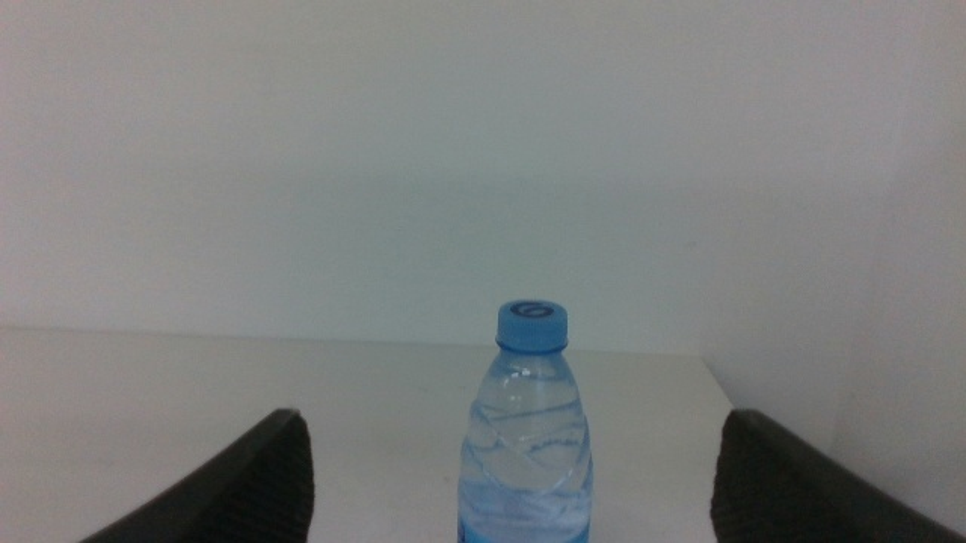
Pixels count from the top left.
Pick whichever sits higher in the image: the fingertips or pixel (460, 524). the fingertips
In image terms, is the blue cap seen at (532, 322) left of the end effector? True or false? false
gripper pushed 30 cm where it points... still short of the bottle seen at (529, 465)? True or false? false
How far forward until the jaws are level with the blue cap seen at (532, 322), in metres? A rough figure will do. ~0.17 m
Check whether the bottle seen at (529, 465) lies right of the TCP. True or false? true
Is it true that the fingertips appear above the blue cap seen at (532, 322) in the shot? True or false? false
